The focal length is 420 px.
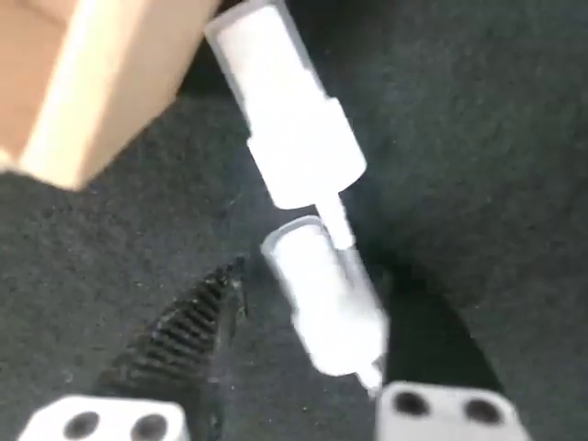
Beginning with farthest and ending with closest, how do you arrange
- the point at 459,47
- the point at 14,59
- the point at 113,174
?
the point at 113,174 → the point at 459,47 → the point at 14,59

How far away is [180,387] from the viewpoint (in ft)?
0.277

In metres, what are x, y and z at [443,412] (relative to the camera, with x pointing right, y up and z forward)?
(0.027, -0.035, 0.074)

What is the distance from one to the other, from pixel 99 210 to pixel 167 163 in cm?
2.6

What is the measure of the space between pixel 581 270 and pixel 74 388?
17.3 centimetres

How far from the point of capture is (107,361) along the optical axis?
0.149m

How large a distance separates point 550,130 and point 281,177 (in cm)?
6.6

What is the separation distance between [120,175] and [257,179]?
37 mm

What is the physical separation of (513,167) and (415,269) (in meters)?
0.038

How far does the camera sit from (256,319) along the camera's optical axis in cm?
13.5

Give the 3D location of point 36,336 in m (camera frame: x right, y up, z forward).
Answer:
(-0.087, -0.042, 0.145)

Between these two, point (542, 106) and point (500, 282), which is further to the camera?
point (500, 282)

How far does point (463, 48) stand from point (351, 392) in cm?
11.6

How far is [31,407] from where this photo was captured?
16.3 centimetres

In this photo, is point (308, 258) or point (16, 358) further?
point (16, 358)

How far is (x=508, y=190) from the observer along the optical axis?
0.355 ft

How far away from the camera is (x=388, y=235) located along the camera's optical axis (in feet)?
0.383

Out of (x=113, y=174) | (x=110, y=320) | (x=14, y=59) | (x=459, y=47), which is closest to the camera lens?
(x=14, y=59)

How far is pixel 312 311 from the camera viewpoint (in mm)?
111

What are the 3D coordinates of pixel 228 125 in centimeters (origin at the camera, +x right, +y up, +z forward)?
(-1.5, 2.3, 10.5)

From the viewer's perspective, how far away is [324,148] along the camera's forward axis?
0.089m

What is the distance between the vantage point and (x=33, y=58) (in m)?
0.074

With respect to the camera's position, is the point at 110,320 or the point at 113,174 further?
the point at 110,320
